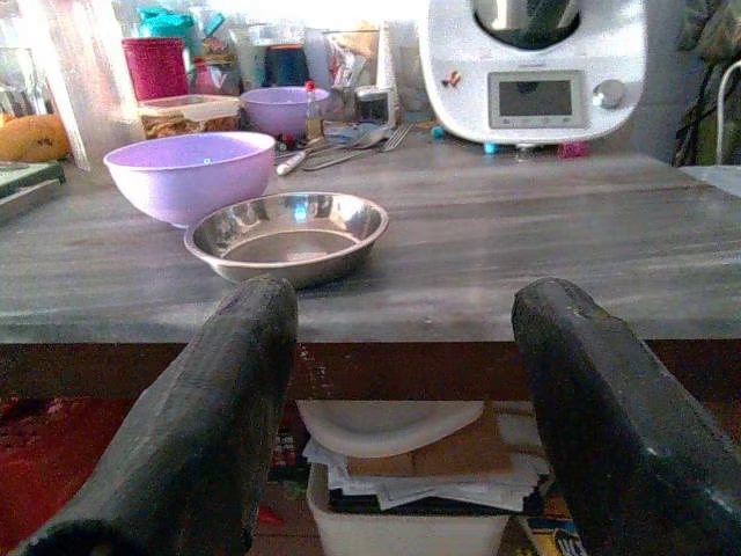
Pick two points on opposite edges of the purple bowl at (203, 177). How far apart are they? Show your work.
Real size ~ 12.6 cm
Opposite edges: (120, 192), (272, 165)
Apparent size = sqrt((272 - 120)**2 + (192 - 165)**2) = 154 px
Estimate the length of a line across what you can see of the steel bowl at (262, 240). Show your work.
Real size ~ 12.7 cm
Opposite edges: (184, 240), (375, 240)
Apparent size = 375 - 184 = 191 px
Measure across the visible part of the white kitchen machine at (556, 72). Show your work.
Real size ~ 28.5 cm
Opposite edges: (423, 72), (644, 72)
Apparent size = 644 - 423 = 221 px
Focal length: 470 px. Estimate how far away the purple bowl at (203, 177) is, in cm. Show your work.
Depth = focal length * real size / apparent size = 470 * 12.6 / 154 = 38.5 cm
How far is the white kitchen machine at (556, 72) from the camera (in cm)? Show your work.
Depth = focal length * real size / apparent size = 470 * 28.5 / 221 = 60.6 cm
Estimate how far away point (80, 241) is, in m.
0.40
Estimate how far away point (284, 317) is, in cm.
9.0
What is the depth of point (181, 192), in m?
0.36
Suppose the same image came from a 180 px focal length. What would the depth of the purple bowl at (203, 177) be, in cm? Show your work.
Depth = focal length * real size / apparent size = 180 * 12.6 / 154 = 14.7 cm
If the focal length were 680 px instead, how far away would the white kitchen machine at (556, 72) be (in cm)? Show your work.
Depth = focal length * real size / apparent size = 680 * 28.5 / 221 = 87.7 cm
